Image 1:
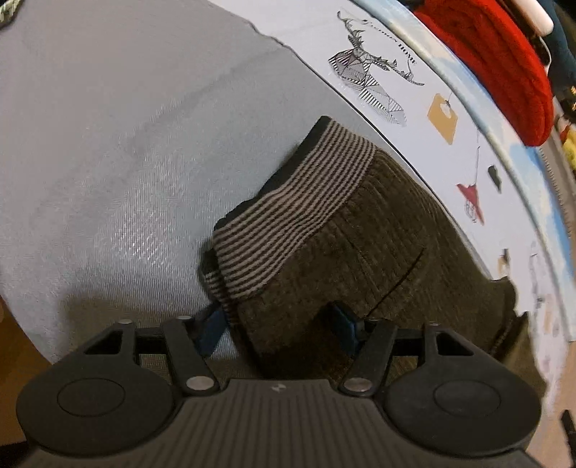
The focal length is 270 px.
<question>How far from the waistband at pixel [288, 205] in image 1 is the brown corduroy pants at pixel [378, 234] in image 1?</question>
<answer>0.064 m.</answer>
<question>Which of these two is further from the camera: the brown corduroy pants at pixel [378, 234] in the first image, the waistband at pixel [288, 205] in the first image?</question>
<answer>The brown corduroy pants.</answer>
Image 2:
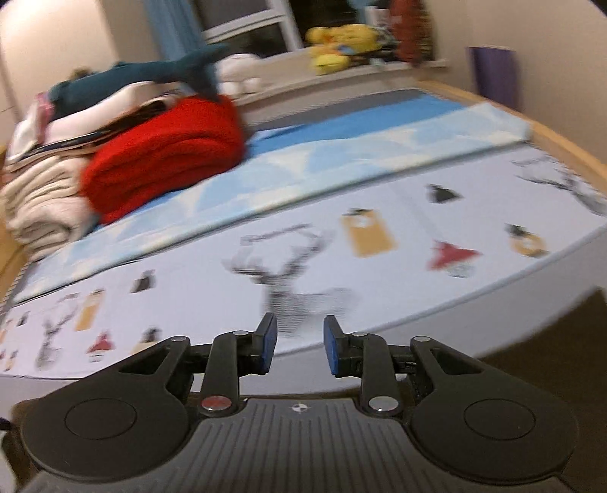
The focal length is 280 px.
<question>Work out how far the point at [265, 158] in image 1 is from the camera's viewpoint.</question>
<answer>0.195 m.</answer>
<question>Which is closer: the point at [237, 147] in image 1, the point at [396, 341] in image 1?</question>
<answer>The point at [396, 341] in image 1.</answer>
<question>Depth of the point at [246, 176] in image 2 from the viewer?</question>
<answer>0.722 m.</answer>
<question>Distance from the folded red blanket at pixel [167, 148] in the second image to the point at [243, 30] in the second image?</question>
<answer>1.523 m.</answer>
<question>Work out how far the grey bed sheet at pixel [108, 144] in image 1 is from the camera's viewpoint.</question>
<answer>0.152 m.</answer>
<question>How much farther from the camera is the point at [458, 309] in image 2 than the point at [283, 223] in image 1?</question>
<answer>0.156 m.</answer>
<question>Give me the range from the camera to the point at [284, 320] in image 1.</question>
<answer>0.141 m.</answer>
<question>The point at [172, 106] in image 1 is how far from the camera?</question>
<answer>0.176 m.</answer>
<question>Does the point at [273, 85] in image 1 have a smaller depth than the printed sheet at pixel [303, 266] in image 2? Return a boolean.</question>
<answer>True</answer>
